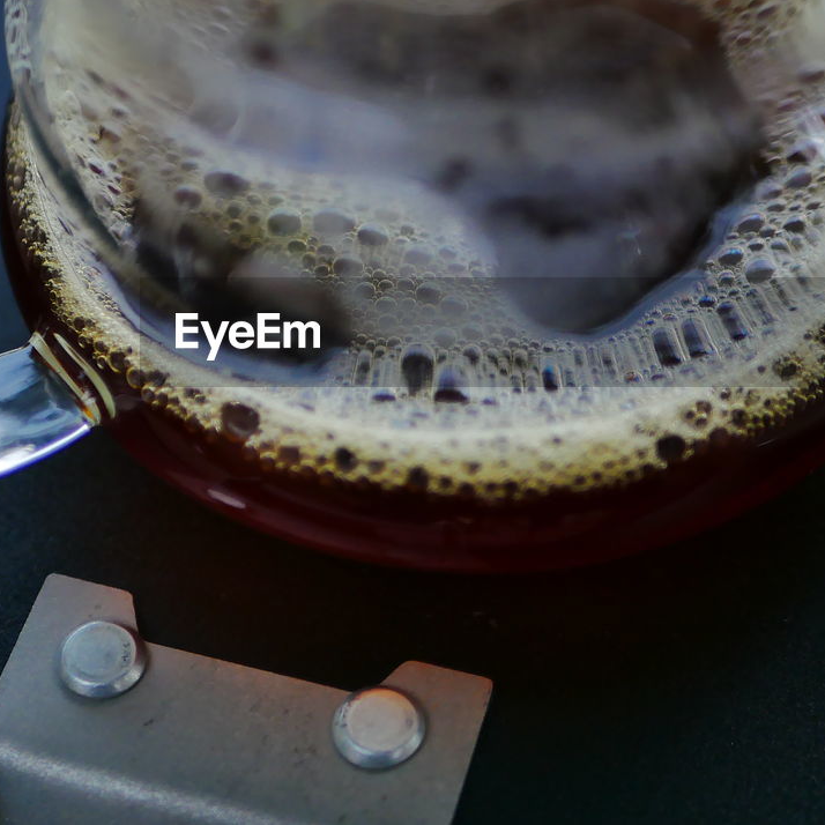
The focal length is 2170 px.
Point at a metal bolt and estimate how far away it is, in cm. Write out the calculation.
Position in the image: (378, 728)
Edge pixels: (331, 731), (424, 723)
Apparent span = √((424 − 331)² + (731 − 723)²) = 93 px
True span ≈ 1.0 cm
Distance = focal length × true span ÷ apparent span = 2170 × 1.0 ÷ 93 = 23.3 cm
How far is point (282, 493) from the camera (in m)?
0.22
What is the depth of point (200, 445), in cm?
22.4
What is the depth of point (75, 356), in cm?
22.7
